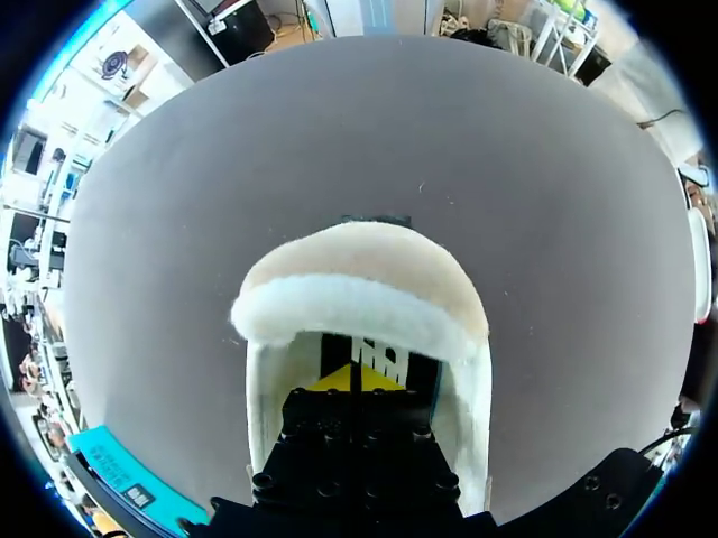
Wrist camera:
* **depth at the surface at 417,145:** 15.4 cm
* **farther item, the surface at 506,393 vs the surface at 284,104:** the surface at 284,104
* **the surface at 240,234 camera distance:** 16.6 cm
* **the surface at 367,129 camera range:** 16.0 cm
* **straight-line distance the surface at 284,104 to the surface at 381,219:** 15.2 cm
